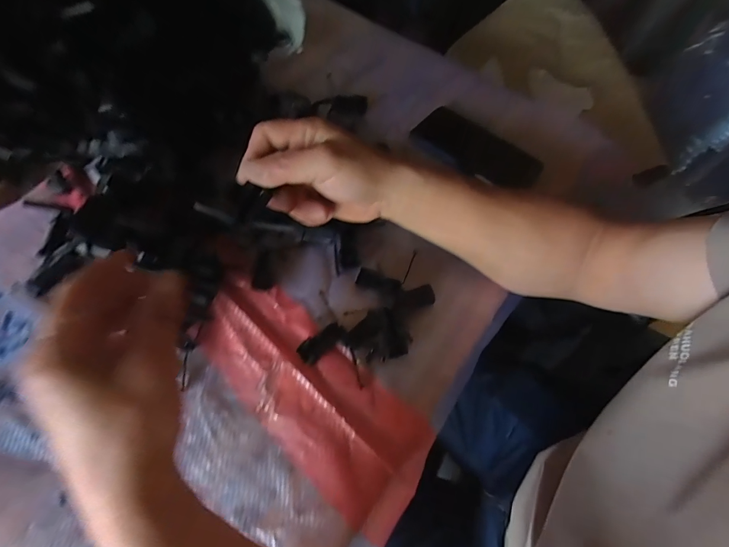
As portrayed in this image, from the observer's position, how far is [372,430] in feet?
1.038

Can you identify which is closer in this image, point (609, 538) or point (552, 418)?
point (609, 538)

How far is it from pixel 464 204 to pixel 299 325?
194 mm

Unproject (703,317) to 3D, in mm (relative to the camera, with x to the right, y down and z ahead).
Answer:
(231, 30, 239)

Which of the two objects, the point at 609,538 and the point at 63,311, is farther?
the point at 609,538

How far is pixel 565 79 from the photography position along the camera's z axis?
2.987 feet

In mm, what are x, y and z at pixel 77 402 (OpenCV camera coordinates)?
(-135, 61, 177)

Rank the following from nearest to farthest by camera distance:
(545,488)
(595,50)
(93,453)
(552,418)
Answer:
(93,453) → (545,488) → (552,418) → (595,50)

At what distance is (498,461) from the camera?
434 mm

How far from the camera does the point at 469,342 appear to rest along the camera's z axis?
0.360 m

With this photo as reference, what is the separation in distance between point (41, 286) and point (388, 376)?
1.132 ft

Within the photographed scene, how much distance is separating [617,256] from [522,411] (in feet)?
0.773

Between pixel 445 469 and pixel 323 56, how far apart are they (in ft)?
2.087

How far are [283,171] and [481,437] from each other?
0.392 metres

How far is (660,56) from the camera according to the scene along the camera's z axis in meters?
0.870

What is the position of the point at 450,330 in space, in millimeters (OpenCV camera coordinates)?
(87, 58, 364)

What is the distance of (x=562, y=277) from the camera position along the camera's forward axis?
0.338 meters

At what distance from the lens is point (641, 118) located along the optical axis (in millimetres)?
744

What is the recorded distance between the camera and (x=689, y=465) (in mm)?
204

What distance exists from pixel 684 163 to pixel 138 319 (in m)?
1.066

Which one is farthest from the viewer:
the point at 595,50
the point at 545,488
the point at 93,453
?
the point at 595,50

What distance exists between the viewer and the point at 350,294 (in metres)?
0.376

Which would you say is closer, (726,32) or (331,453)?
(331,453)
